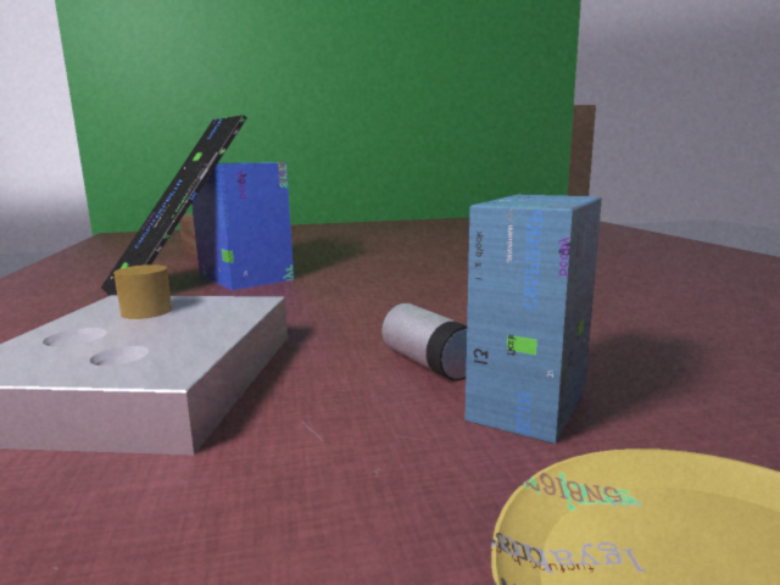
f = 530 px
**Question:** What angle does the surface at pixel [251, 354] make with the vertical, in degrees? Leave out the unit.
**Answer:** 0

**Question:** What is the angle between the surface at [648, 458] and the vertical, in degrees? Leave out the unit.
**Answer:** 57

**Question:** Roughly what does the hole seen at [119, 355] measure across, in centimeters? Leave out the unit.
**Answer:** 2.7

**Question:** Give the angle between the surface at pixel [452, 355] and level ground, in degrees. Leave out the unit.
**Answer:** 90

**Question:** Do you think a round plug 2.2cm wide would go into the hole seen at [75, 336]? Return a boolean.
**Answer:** True

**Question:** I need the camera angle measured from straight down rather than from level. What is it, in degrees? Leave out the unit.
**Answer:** 75

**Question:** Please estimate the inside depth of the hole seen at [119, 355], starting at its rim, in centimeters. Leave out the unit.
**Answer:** 0.5

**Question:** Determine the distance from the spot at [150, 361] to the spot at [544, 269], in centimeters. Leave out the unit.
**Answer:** 19.4

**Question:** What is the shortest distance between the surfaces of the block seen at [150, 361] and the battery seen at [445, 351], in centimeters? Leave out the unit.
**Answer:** 7.3

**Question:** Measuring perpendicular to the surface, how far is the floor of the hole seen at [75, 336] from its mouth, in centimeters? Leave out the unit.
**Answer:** 0.4

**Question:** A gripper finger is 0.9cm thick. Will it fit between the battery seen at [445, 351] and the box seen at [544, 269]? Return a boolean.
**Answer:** True

